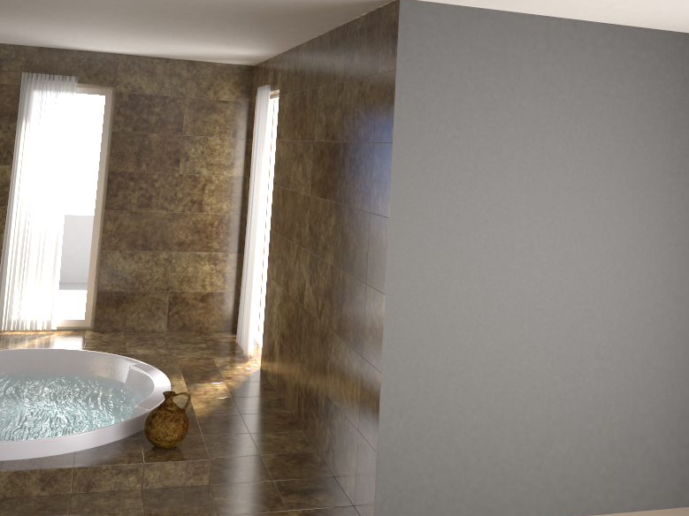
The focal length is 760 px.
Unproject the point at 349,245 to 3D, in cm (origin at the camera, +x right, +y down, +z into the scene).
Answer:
(3, -7, 430)

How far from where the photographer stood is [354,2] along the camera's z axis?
3.75m

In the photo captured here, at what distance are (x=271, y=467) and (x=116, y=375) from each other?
1614 mm

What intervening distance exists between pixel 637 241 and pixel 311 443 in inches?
87.5

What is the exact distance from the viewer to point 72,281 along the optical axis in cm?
949

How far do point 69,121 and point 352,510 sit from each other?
4.31 metres

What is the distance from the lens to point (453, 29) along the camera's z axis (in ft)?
12.1

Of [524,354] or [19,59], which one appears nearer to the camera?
[524,354]

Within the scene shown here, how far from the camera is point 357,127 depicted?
4182 millimetres

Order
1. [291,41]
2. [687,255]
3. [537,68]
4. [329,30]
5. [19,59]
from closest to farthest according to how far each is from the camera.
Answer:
[537,68] → [687,255] → [329,30] → [291,41] → [19,59]

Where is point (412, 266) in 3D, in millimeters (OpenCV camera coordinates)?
(326, 33, 3802)

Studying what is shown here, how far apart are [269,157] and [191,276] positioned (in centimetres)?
130

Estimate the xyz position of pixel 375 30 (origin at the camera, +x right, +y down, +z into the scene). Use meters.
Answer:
(0.17, -1.19, 3.92)

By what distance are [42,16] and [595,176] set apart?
3589mm

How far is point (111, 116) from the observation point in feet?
22.9

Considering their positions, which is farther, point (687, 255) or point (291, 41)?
point (291, 41)

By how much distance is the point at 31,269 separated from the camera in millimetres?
6860

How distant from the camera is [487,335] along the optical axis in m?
3.97

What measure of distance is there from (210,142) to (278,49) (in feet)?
5.42

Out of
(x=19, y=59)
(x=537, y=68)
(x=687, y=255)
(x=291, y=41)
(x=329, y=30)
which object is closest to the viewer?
(x=537, y=68)

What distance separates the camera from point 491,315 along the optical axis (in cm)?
396

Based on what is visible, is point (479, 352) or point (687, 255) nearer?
point (479, 352)

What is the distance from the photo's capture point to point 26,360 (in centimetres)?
567
